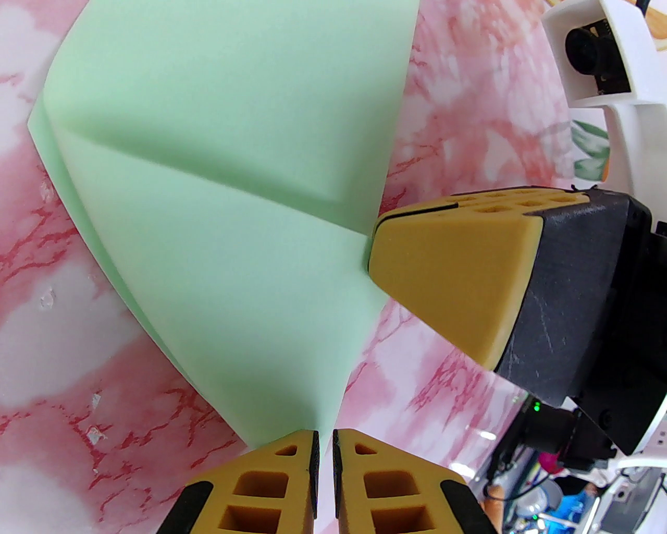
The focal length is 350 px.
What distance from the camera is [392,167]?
11.5 cm

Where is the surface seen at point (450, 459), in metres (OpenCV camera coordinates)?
(0.088, 0.131, 0.205)

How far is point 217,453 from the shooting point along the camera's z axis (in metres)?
0.083

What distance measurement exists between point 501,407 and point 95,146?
33.8 cm

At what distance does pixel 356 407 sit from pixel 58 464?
10.1cm

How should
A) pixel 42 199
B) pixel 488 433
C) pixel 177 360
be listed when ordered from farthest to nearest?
pixel 488 433 > pixel 177 360 > pixel 42 199

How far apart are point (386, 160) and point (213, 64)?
0.063m

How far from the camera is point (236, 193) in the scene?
0.232 feet

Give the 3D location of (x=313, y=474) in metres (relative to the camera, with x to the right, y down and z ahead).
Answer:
(-0.002, 0.049, 0.073)

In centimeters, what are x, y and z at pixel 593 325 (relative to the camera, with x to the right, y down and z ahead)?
(7.0, 1.4, 6.9)

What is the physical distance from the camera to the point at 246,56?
0.227 feet

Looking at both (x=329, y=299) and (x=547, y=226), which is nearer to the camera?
(x=547, y=226)

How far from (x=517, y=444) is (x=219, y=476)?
408mm

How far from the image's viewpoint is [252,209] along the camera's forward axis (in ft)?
0.242

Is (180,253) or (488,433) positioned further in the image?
(488,433)

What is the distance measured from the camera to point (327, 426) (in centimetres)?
10.0

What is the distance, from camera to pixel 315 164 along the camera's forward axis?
0.286 ft

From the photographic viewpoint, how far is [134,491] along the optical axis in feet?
0.218

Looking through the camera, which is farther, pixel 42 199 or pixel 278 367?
pixel 278 367

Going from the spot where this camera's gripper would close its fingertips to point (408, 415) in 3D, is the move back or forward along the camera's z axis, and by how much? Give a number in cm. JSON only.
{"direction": "forward", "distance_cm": 5.7}

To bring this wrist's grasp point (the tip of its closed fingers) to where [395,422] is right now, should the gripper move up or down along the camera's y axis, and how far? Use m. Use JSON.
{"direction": "down", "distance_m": 0.021}

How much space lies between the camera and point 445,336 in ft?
0.248

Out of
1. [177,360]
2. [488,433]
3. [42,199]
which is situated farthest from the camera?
[488,433]

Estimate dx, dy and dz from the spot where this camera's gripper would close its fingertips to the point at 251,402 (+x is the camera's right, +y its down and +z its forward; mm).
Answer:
(-12, -13, -11)

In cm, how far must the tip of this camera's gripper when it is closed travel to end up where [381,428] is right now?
5.6

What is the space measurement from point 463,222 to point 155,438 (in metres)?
0.087

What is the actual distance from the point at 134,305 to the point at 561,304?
3.66 inches
